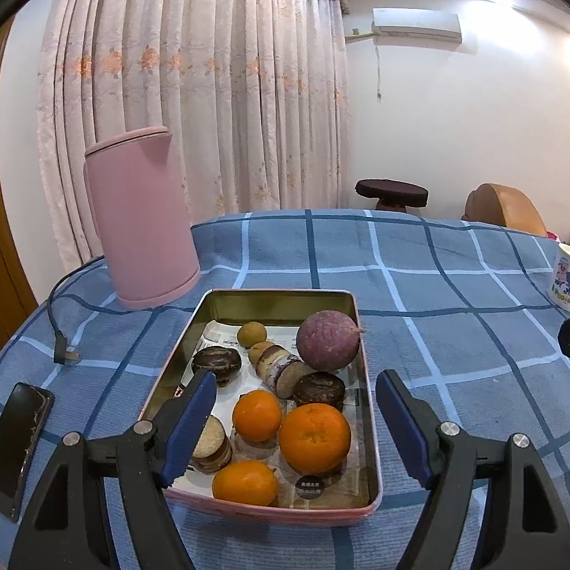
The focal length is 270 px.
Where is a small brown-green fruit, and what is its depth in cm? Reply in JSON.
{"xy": [251, 333], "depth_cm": 24.9}
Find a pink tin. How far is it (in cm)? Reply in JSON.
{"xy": [204, 315], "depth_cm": 25.9}
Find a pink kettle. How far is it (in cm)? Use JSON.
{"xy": [138, 227], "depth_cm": 27.5}
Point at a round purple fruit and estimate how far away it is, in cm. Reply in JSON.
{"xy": [327, 340], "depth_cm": 19.3}
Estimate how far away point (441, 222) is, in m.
0.435
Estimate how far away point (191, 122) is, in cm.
92.4
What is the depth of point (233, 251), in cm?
42.1
